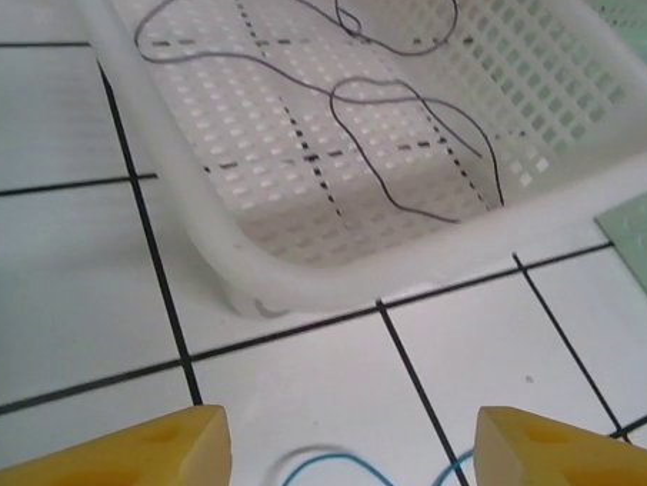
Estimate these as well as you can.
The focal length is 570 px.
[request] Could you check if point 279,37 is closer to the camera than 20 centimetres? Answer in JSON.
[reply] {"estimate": false}
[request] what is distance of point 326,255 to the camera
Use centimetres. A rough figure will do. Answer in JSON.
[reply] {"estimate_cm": 29}
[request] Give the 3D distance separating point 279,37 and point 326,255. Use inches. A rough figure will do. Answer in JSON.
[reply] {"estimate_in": 7}
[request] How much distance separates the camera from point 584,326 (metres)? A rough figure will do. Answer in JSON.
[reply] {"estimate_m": 0.32}
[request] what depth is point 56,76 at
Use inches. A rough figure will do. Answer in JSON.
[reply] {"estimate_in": 12}
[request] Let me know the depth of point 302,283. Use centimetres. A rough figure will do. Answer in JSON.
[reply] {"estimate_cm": 16}
